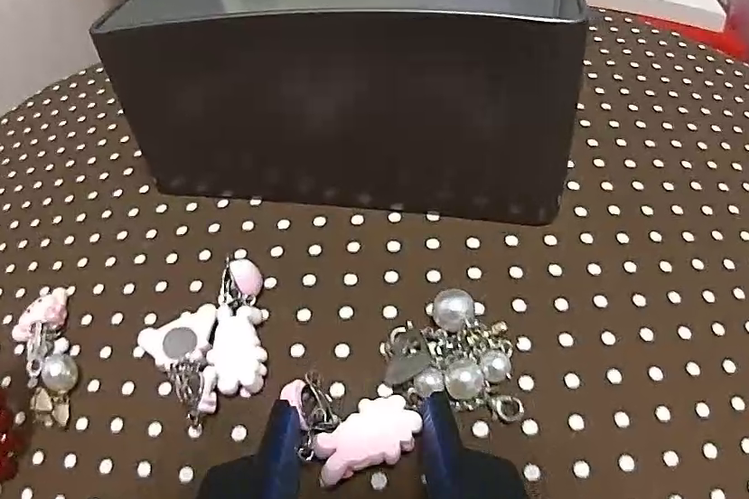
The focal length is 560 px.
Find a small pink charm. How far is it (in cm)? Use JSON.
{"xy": [382, 428], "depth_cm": 12.3}
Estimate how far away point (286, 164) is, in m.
0.171
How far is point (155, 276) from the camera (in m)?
0.170
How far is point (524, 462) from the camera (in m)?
0.121
